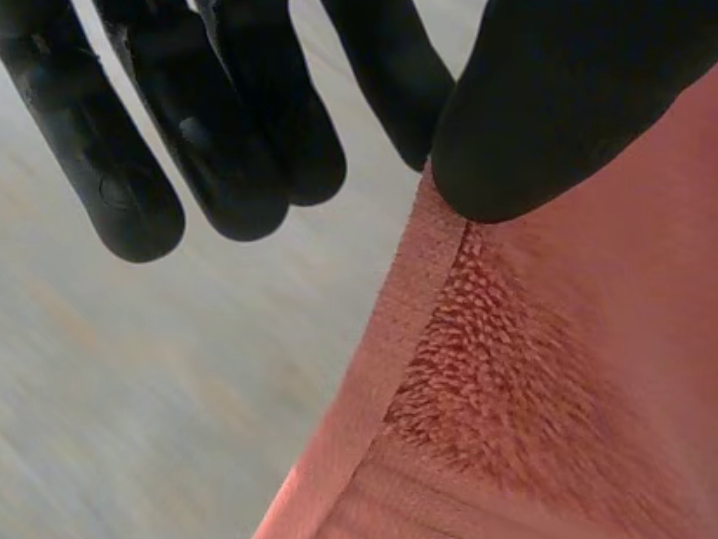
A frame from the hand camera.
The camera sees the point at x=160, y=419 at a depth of 587 mm.
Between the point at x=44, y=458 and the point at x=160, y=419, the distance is 110 mm.
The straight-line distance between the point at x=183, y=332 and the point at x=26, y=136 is 249 mm.
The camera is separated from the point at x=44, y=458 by 587 mm.
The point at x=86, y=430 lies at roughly 589 mm from the camera.
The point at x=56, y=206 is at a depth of 624 mm.
